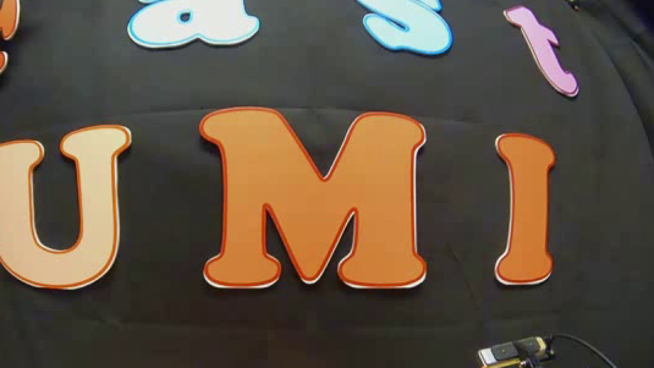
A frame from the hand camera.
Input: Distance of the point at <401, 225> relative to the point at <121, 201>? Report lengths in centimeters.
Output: It comes to 47.8cm.
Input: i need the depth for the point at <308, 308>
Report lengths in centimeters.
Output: Maybe 62.9cm.
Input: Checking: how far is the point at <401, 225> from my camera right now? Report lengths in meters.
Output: That's 0.667m.
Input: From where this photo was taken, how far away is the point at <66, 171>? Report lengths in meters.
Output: That's 0.579m.
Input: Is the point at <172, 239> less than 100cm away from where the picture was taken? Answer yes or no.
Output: yes
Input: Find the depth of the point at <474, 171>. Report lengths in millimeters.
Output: Looks like 720mm.
